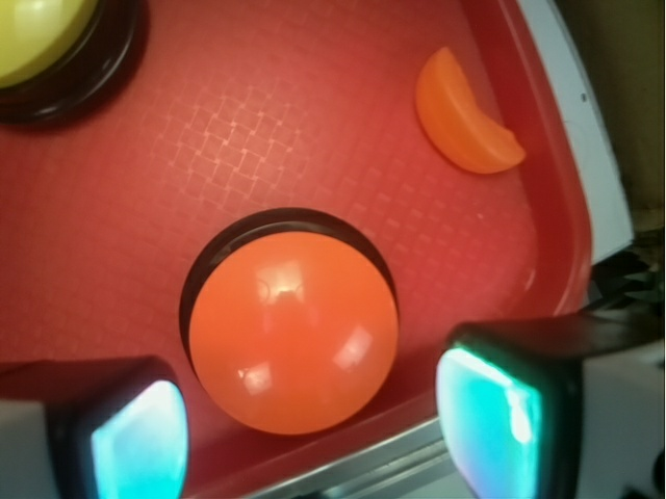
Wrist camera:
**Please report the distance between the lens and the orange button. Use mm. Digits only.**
108

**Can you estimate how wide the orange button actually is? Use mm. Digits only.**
68

